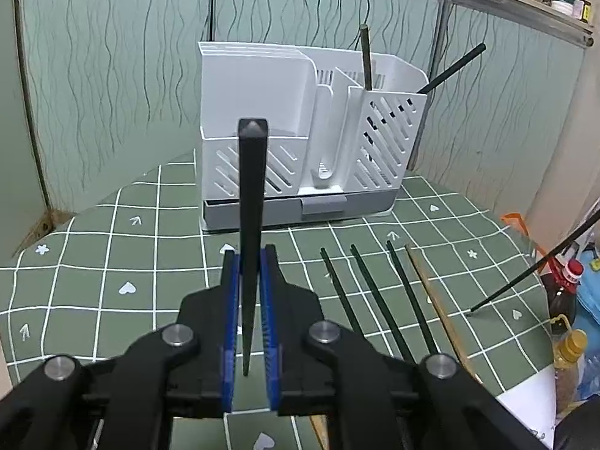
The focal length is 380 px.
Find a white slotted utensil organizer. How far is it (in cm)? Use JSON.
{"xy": [339, 137], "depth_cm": 38.0}
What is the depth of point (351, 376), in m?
0.064
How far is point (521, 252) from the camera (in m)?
0.381
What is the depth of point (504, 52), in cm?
62.7
